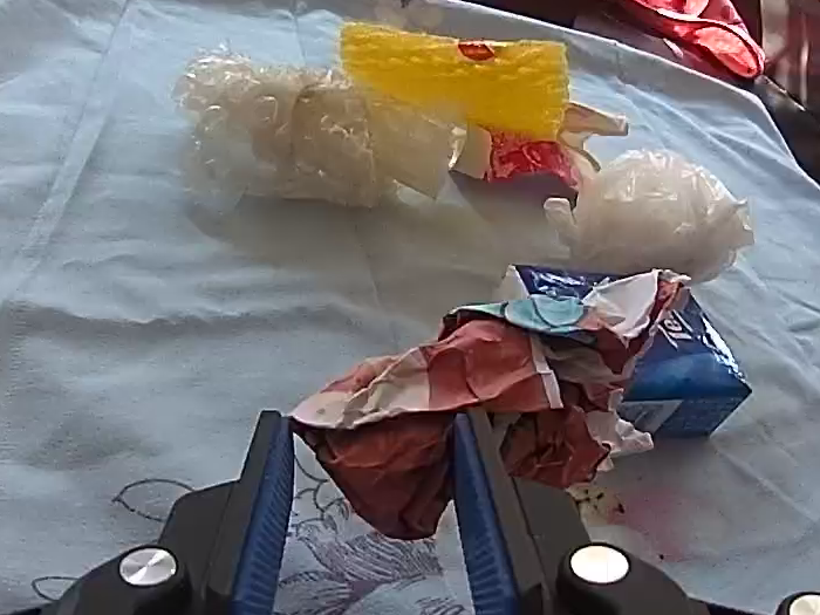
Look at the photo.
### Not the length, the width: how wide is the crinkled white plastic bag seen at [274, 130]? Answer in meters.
0.044 meters

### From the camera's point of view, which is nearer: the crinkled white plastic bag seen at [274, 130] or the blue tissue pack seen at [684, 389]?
The blue tissue pack

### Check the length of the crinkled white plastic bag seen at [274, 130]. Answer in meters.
0.092 meters

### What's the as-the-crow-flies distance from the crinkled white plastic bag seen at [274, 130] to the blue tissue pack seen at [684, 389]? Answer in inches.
6.0 inches

